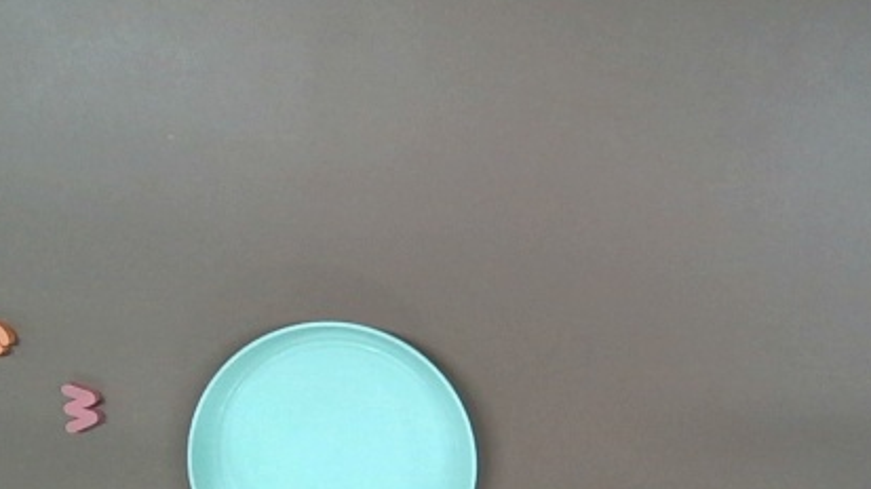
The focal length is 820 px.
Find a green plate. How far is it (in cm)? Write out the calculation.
Location: (332, 460)
Opposite edges: (188, 461), (477, 461)
Size in the image = 477 - 188 = 289 px
True size ~ 20.0 cm
Distance = focal length * true size / size in the image = 820 * 20.0 / 289 = 56.7 cm
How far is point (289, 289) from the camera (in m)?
0.566
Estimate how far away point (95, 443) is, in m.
0.590
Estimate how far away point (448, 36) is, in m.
0.535
